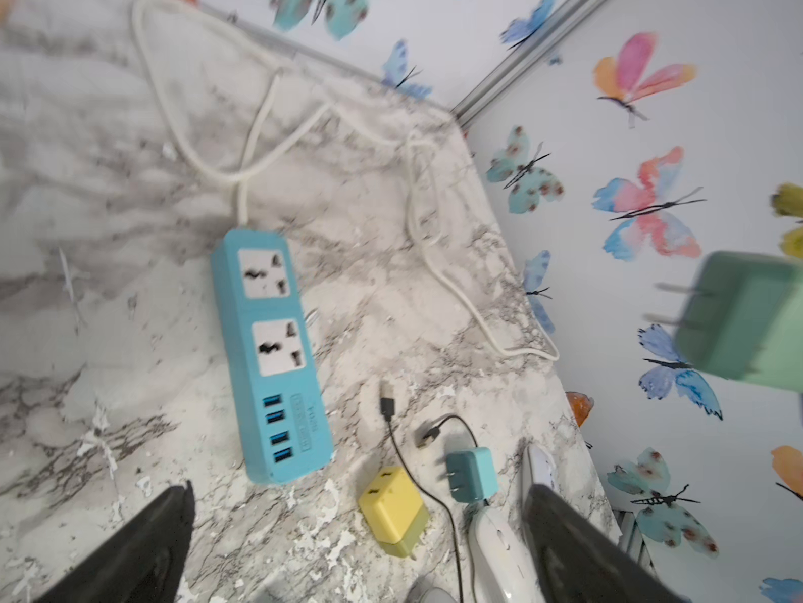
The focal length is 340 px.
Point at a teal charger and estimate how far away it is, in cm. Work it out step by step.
Pixel: (470, 471)
Edge pixels: (448, 480), (495, 470)
Size in pixels = sqrt((495 - 448)**2 + (480 - 470)**2) = 48 px
Actual size ~ 4.8 cm
Distance from the camera = focal length * actual size / size in pixels = 340 * 4.8 / 48 = 34.0 cm
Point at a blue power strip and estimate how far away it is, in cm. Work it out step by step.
Pixel: (285, 433)
Edge pixels: (248, 230), (293, 480)
Size in pixels = sqrt((293 - 248)**2 + (480 - 230)**2) = 254 px
Actual size ~ 16.0 cm
Distance from the camera = focal length * actual size / size in pixels = 340 * 16.0 / 254 = 21.4 cm
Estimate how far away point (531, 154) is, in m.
0.613
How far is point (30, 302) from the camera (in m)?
0.181
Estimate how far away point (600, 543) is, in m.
0.071
